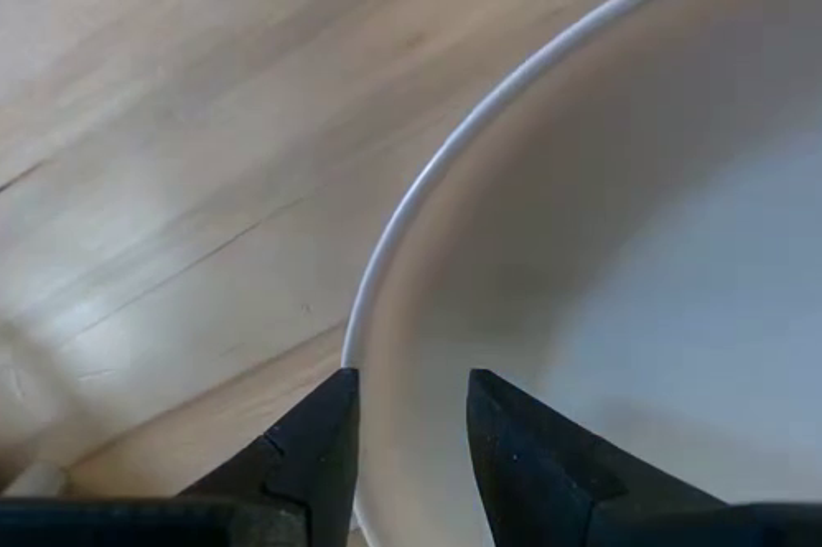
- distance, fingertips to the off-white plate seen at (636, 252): 2.1 inches
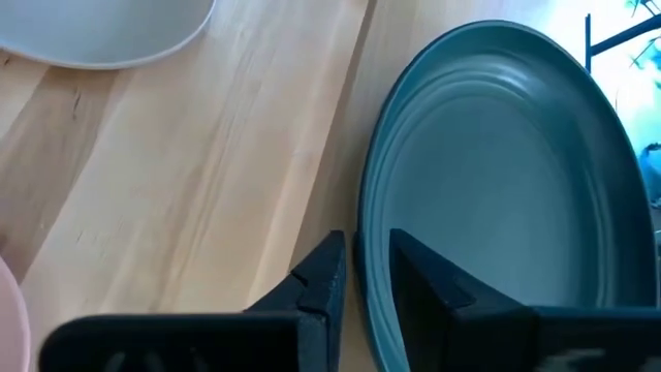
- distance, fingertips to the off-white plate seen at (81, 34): 10.2 inches
